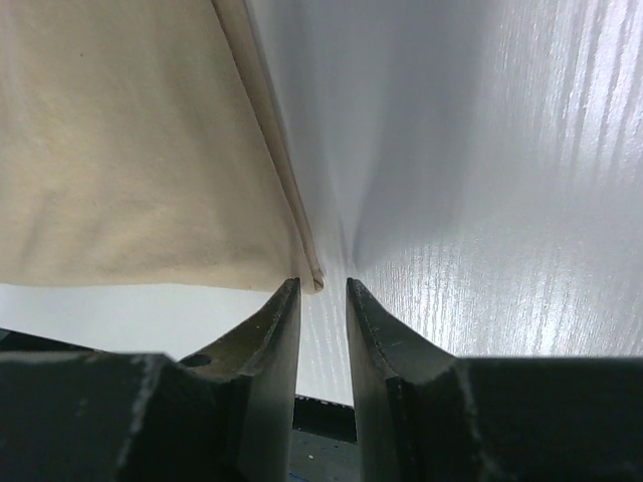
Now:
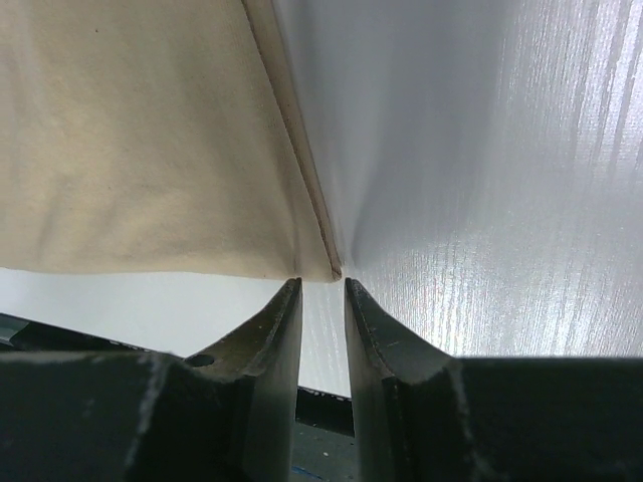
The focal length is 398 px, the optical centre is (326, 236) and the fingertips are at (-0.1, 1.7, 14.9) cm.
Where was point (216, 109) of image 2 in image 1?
[200, 130]
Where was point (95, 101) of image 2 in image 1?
[80, 122]
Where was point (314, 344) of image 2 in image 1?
[301, 351]
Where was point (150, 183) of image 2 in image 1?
[135, 198]
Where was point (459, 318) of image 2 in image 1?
[446, 322]
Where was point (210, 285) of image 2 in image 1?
[195, 297]
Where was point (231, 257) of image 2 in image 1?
[217, 269]
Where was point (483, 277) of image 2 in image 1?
[470, 280]
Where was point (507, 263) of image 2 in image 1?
[493, 266]
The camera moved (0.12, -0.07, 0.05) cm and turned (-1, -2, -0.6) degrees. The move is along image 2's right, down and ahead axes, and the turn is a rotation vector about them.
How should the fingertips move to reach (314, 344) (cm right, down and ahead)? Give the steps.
Match in image 1: (301, 351)
Lens distortion: small
Without the rotation = (301, 351) rotated by (1, 2, 0.6) degrees = (314, 343)
Shift in y = 343 - 344 = -1 px, too small to triangulate
Depth by eye ≈ 19.3 cm
Right of the camera = (x - centre x) · depth / focal length = (314 - 326) · 19.3 / 398 = -0.6 cm
Down from the camera = (y - centre y) · depth / focal length = (344 - 236) · 19.3 / 398 = 5.2 cm
From the fingertips = (right, down, depth) - fingertips = (-0.6, 5.2, 19.3) - (-0.1, 1.7, 14.9) = (-0.5, 3.5, 4.4) cm
Between the fingers? no
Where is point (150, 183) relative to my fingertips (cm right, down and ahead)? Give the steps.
Match in image 1: (135, 198)
Lens distortion: small
Without the rotation = (135, 198) rotated by (1, 2, 0.6) degrees = (152, 190)
Shift in y = 190 - 183 = 7 px, too small to triangulate
Depth by eye ≈ 15.9 cm
Right of the camera = (x - centre x) · depth / focal length = (150 - 326) · 15.9 / 398 = -7.0 cm
Down from the camera = (y - centre y) · depth / focal length = (183 - 236) · 15.9 / 398 = -2.1 cm
From the fingertips = (right, down, depth) - fingertips = (-7.0, -2.1, 15.9) - (-0.1, 1.7, 14.9) = (-6.9, -3.8, 1.0) cm
Between the fingers? no
